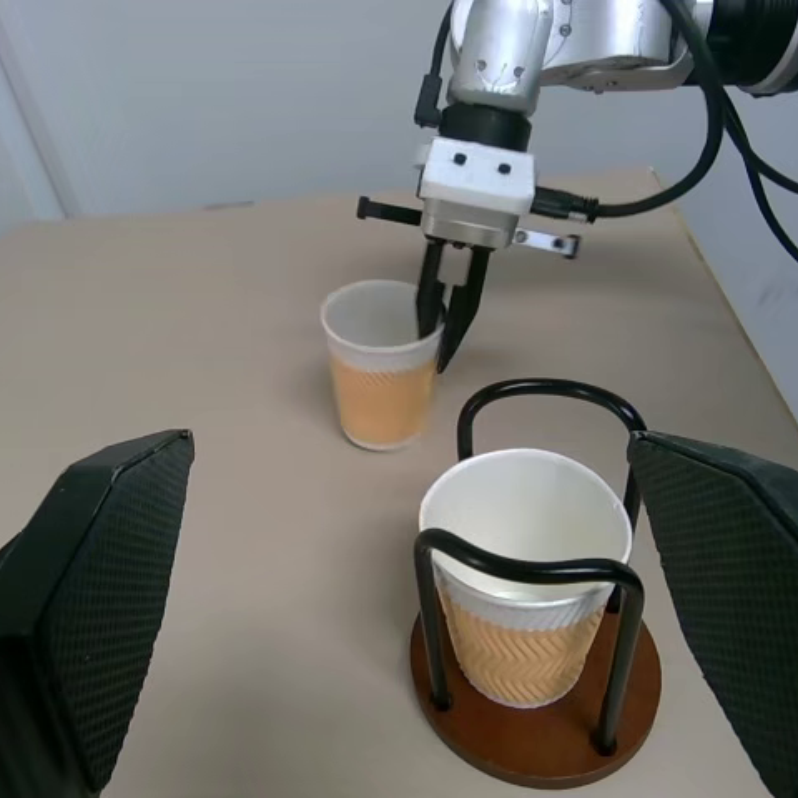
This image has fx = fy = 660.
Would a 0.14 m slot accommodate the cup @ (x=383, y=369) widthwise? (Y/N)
Y
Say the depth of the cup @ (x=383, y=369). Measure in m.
0.353 m
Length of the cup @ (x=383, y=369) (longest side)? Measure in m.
0.099 m
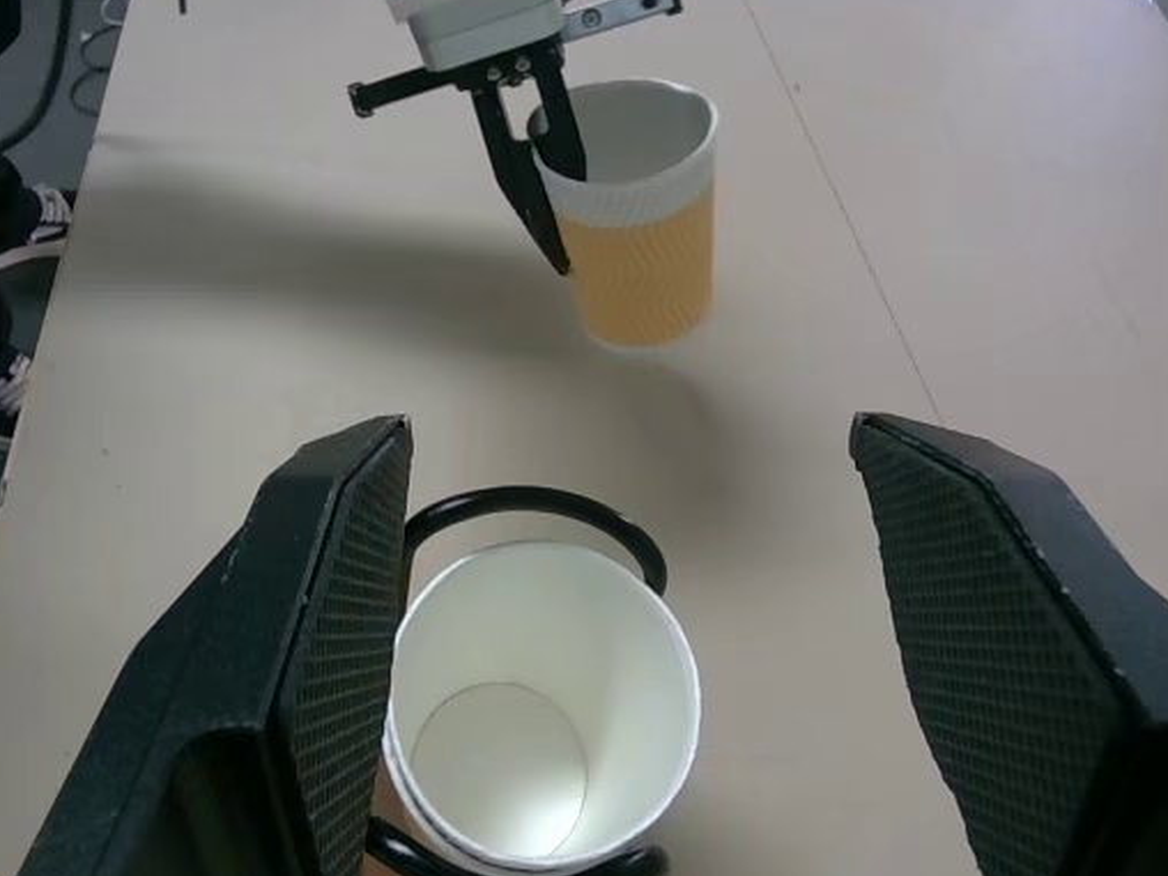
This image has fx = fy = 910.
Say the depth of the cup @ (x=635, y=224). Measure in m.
0.319 m
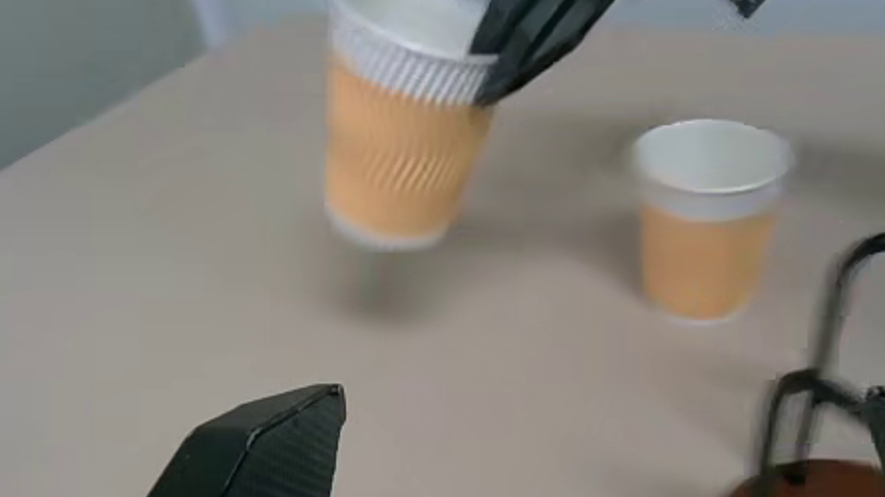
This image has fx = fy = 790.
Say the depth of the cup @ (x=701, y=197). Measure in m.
0.338 m
